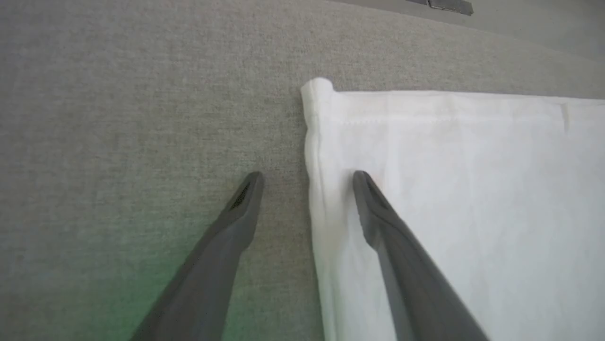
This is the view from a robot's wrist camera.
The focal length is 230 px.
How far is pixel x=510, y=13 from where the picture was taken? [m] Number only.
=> 0.645
